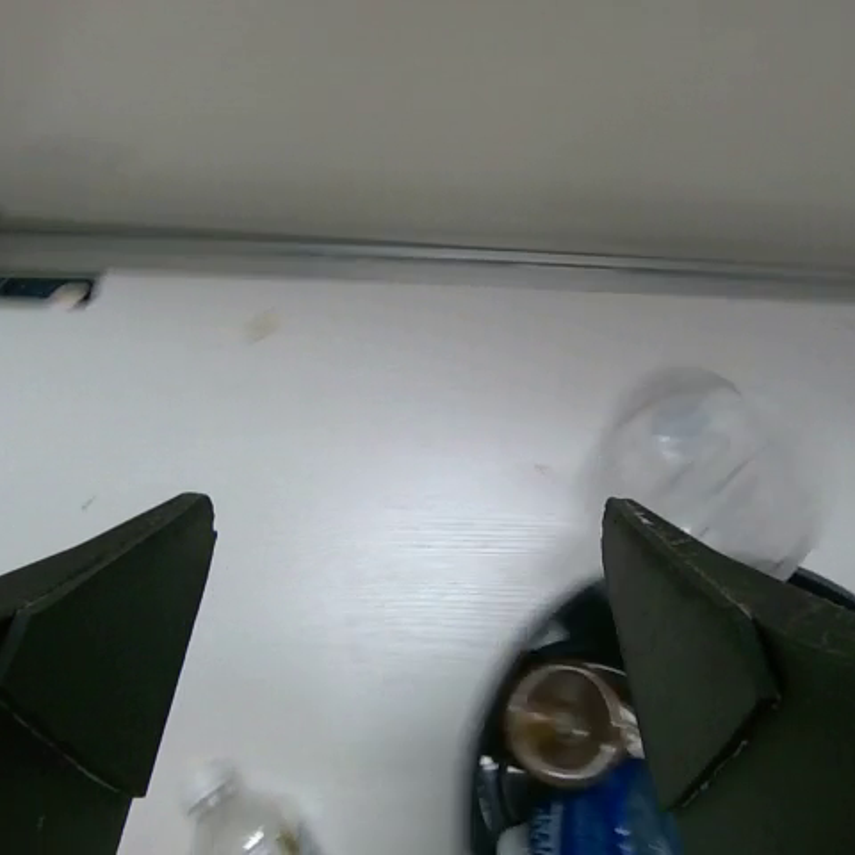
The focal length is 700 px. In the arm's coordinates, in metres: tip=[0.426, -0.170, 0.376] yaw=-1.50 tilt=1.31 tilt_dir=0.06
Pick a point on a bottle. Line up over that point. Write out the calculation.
Bottle: at (237, 820)
Going straight down, the gripper lands at: (398, 678)
Error right in the image ~ -0.103 m
Error up in the image ~ -0.090 m
Image right, in the arm's axes = (cos(yaw), sin(yaw)) = (cos(-1.50), sin(-1.50)) = (0.071, -0.997)
Image up, in the arm's axes = (-sin(yaw), cos(yaw)) = (0.997, 0.071)
Move = error right * image right + error up * image up = -0.103 * (0.071, -0.997) + (-0.090) * (0.997, 0.071) = (-0.097, 0.096) m
New position = tip + move = (0.426, -0.170) + (-0.097, 0.096) = (0.329, -0.074) m
Length of the move = sqrt((-0.097)**2 + 0.096**2) = 0.136 m
Lined up already (within 0.02 m)? 0.136 >= 0.02, so no
